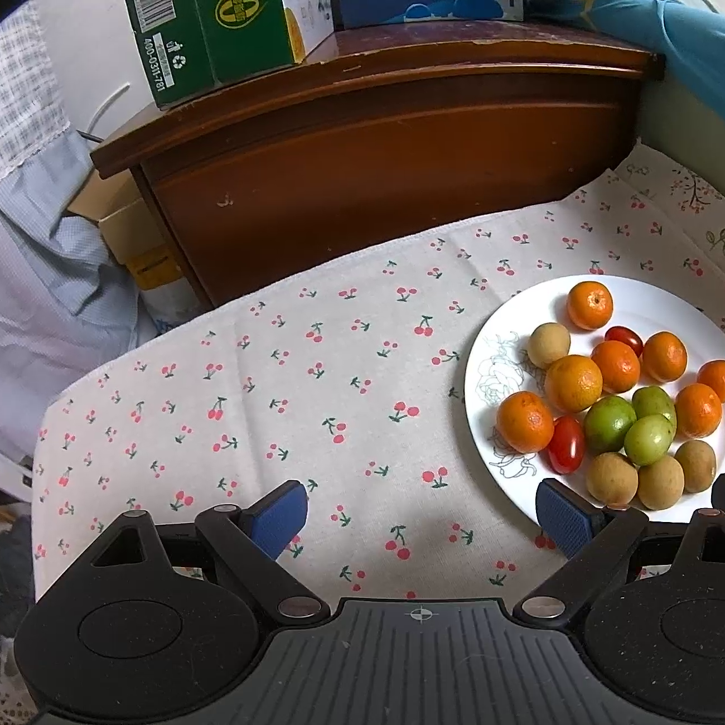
1. How wide should I open the fingers to get around the orange fruit @ (525,424)? Round it.
About 3 centimetres.
2. i need the depth for the white plate @ (500,368)
Round it.
About 25 centimetres.
3. Let me know the depth of the green fruit @ (612,416). Round it.
About 20 centimetres.
